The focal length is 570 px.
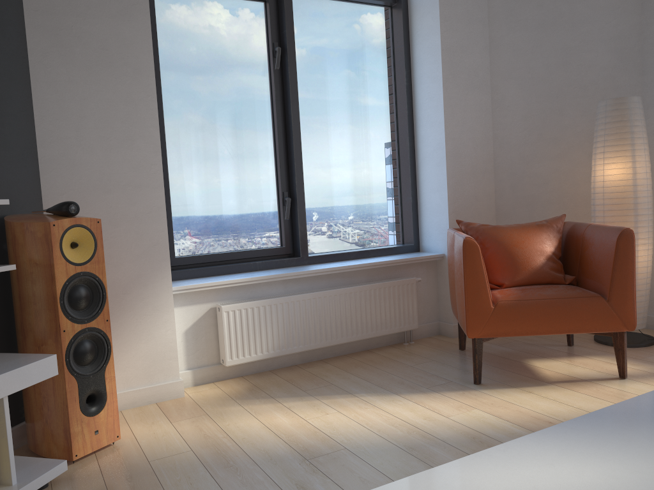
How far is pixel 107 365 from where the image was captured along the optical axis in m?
2.46

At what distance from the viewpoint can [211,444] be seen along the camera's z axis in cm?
246

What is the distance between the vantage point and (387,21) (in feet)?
13.9

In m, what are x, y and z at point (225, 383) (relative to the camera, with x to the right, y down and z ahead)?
(-0.59, 0.81, 3.30)

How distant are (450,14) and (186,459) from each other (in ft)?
10.7

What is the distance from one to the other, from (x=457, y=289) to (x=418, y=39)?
200 centimetres

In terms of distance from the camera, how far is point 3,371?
197 centimetres

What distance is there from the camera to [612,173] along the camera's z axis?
3.49 metres

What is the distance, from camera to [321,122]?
13.1ft

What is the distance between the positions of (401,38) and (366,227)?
1415 mm

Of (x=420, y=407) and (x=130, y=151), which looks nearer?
(x=420, y=407)

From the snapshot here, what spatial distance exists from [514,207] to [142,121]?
8.69 feet

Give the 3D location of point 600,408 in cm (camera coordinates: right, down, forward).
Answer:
(125, 75, 260)

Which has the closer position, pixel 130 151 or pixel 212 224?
pixel 130 151

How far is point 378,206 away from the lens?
13.9 ft

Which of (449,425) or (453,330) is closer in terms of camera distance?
(449,425)

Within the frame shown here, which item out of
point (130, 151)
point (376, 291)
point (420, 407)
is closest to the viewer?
point (420, 407)

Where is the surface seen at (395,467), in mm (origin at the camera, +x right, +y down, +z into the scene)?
(259, 843, 2139)

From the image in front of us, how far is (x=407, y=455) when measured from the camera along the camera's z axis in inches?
88.0

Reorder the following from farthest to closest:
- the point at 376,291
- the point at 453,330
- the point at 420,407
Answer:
1. the point at 453,330
2. the point at 376,291
3. the point at 420,407

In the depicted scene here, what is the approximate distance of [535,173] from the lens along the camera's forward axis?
4.09 m

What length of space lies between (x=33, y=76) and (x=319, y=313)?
2026 millimetres

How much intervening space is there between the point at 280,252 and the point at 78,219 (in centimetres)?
165
